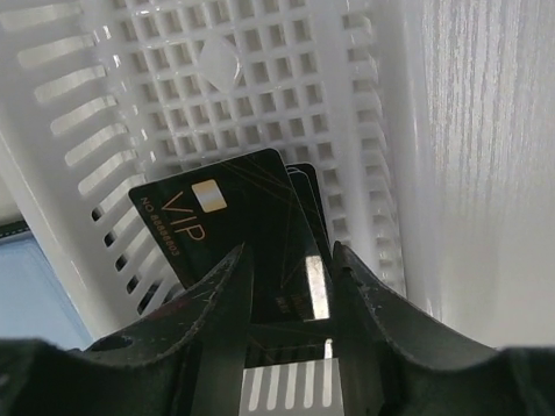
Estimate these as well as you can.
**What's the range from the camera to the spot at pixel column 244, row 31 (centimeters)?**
13.3 cm.

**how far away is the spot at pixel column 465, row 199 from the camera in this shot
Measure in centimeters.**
15.3 cm.

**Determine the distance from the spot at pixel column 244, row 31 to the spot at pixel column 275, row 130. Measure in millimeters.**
32 mm.

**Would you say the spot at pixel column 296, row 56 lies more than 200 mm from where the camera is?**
No.

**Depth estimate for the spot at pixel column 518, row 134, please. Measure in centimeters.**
13.9 cm.

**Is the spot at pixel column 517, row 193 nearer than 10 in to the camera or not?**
Yes.

